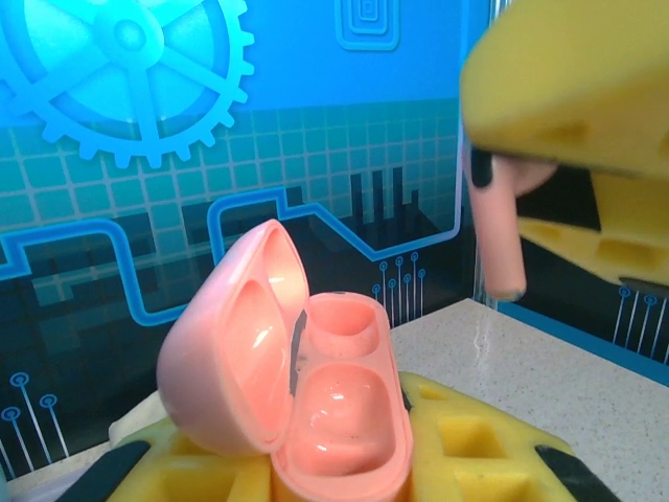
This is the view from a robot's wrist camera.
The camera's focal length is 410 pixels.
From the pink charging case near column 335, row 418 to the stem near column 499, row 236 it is 39 mm.
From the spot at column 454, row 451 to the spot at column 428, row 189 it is 704 mm.
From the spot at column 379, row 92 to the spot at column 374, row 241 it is 241 mm.
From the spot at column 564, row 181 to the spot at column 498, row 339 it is 706 mm.
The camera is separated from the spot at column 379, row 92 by 637 mm.
